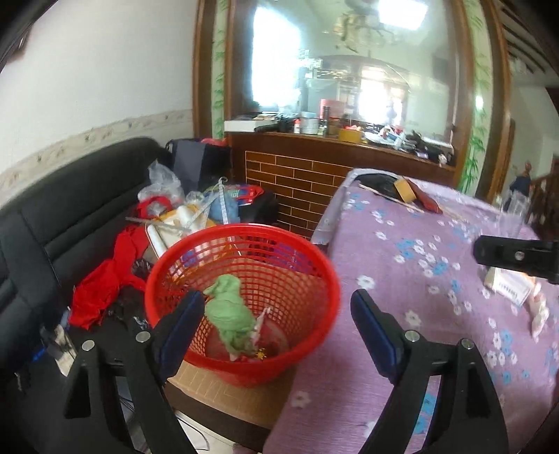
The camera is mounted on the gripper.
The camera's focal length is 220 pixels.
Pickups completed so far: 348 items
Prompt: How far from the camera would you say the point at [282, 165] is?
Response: 41.0 inches

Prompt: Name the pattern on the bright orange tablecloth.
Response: The tablecloth is purple, with a floral pattern.

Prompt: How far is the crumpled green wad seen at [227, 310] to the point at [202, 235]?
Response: 4.3 inches

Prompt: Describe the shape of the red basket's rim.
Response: Round

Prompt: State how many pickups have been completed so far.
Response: So far, 348 items have been picked up.

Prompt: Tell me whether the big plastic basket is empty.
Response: No, there are things lying inside it.

